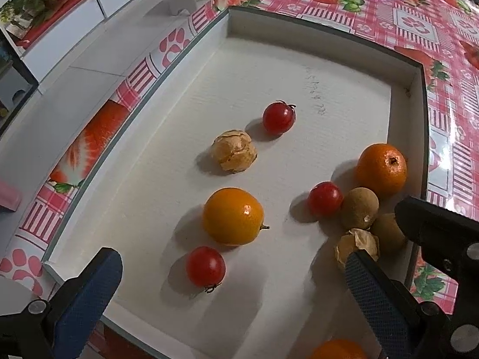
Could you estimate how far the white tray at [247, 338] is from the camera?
14.1 cm.
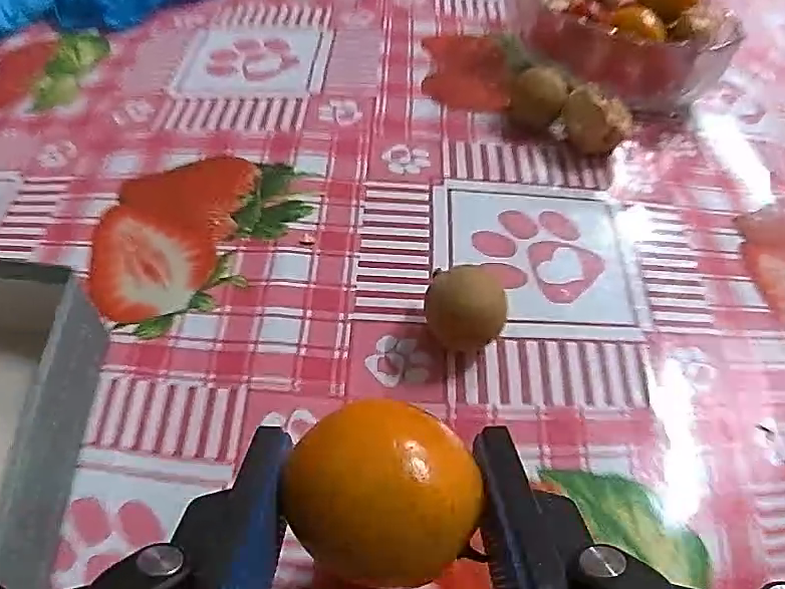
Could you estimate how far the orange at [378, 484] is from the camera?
9.6 cm.
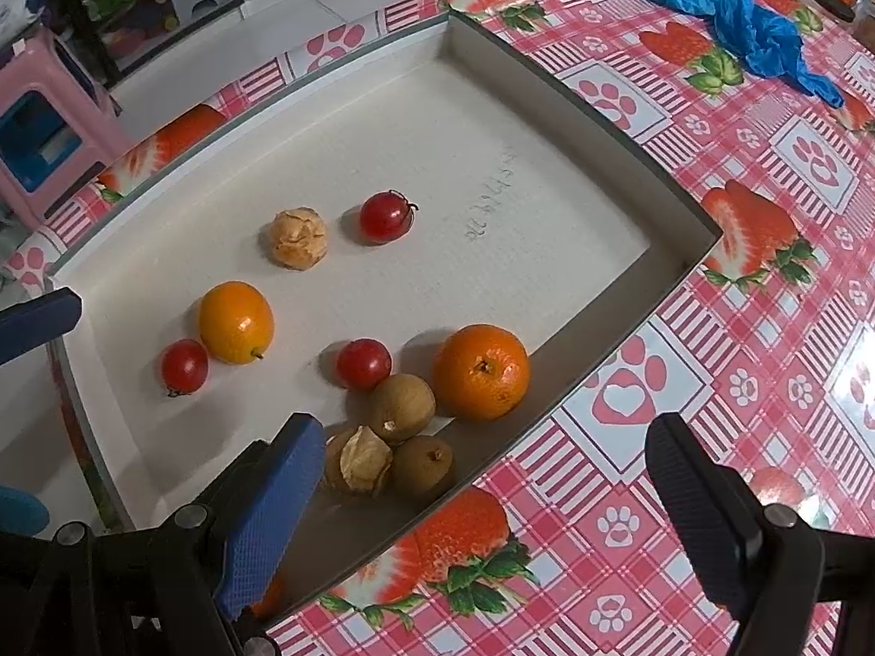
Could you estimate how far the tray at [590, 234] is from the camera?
23.2 cm.
